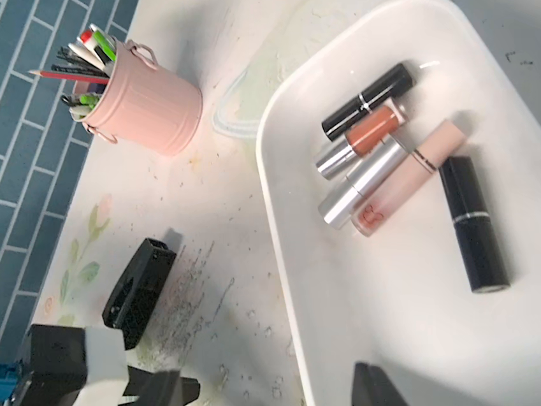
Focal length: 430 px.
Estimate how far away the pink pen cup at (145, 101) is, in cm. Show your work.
Real span ≈ 11.5 cm
Edges: (107, 84), (198, 125)
Span in the image = √((198 − 107)² + (125 − 84)²) = 100 px
Distance = focal length × real span ÷ span in the image = 430 × 11.5 ÷ 100 = 49.5 cm
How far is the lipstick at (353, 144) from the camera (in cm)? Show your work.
Real span ≈ 7.4 cm
Edges: (319, 172), (398, 109)
Span in the image = √((398 − 319)² + (172 − 109)²) = 101 px
Distance = focal length × real span ÷ span in the image = 430 × 7.4 ÷ 101 = 31.5 cm
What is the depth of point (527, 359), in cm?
23.0
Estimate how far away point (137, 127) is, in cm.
47.7
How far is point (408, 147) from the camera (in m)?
0.318
